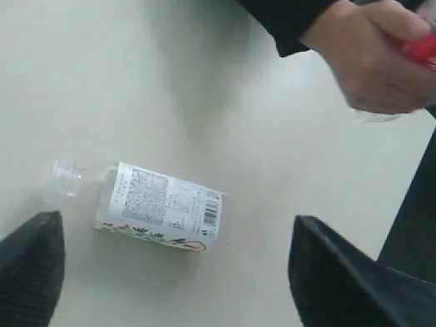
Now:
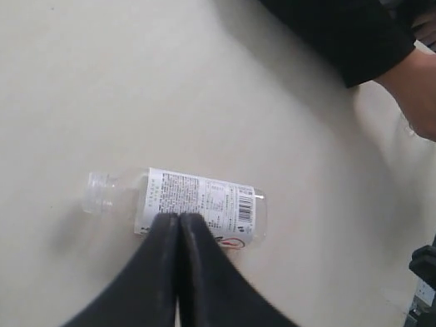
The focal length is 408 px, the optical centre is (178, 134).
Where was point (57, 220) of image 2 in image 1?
[14, 206]
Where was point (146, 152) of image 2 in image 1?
[115, 145]
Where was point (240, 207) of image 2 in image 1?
[206, 211]
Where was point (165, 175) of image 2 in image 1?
[135, 170]
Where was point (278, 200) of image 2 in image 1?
[240, 207]
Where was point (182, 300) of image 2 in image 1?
on the gripper
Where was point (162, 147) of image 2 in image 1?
[132, 142]
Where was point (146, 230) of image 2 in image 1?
[110, 226]
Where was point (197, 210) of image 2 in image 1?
[163, 211]
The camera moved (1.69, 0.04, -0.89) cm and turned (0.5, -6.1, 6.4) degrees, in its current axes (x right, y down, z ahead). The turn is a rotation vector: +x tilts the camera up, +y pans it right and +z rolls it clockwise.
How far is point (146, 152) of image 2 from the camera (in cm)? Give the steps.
In image 1: (115, 145)
Lens distortion: small
With the camera's turn undone = (115, 145) rotated by (-0.5, 6.1, -6.4) degrees = (161, 153)
Shift in x = 161 − 146 = 15 px
Pixels from centre = 161 − 178 = -17 px
Depth = (focal length × move right − pixels from centre × move ahead) ÷ shift = (408 × 1.69 − (-17) × (-0.89)) ÷ 15 = (689.52 − 15.13) ÷ 15 = 674.39 ÷ 15 = 45.0 cm
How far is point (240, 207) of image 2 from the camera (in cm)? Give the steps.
In image 1: (206, 211)
Lens distortion: small
With the camera's turn undone = (206, 211) rotated by (-0.5, 6.1, -6.4) degrees = (259, 210)
Shift in x = 259 − 240 = 19 px
Pixels from centre = 259 − 178 = 81 px
Depth = (focal length × move right − pixels from centre × move ahead) ÷ shift = (408 × 1.69 − 81 × (-0.89)) ÷ 19 = (689.52 − (-72.09)) ÷ 19 = 761.61 ÷ 19 = 40.1 cm
